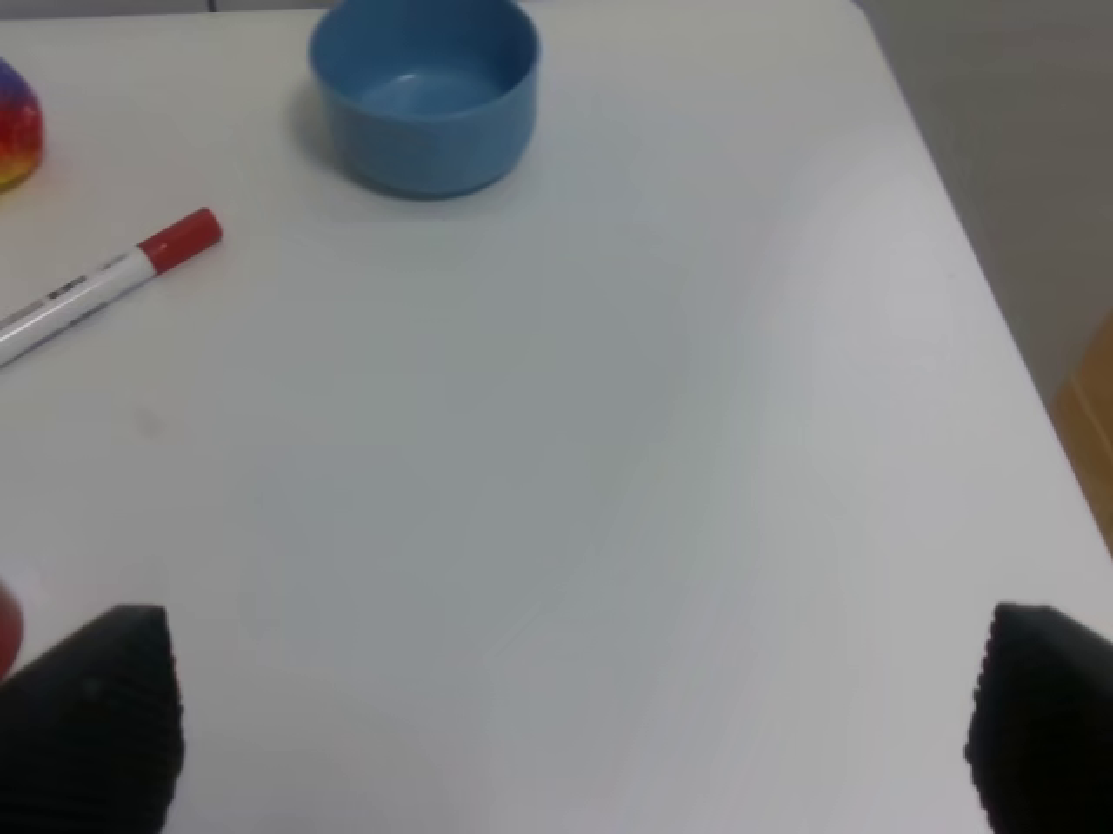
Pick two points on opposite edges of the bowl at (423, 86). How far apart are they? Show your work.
Real size ~ 10.0 cm
Edge pixels: (324, 99), (536, 99)
Apparent size = 536 - 324 = 212 px
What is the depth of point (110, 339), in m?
0.47
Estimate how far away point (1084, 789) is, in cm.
10.1
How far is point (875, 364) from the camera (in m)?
0.47
